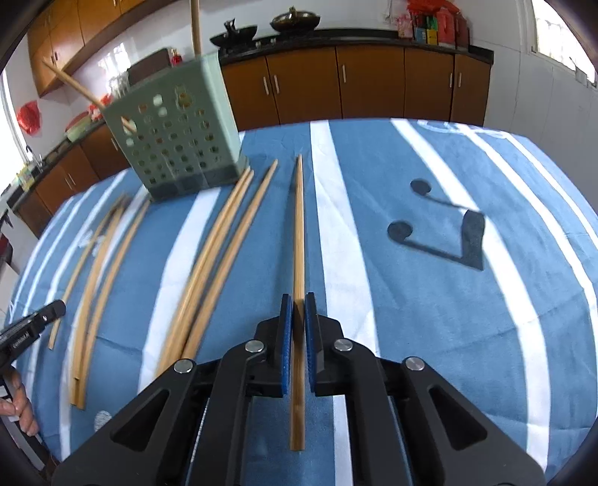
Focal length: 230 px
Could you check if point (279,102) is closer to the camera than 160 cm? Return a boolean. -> True
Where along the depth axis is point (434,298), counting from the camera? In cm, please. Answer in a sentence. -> The distance between the lens and point (434,298) is 12.8 cm.
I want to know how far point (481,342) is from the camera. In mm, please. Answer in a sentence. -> Seen from the camera, point (481,342) lies at a depth of 101 mm.
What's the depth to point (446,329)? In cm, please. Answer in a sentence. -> From the lens, point (446,329) is about 11.3 cm away.
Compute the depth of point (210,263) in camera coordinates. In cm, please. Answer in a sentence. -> From where the picture was taken, point (210,263) is about 17.1 cm away.
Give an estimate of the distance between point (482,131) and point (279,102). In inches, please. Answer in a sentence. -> Measured point to point, point (482,131) and point (279,102) are 45.1 in apart.
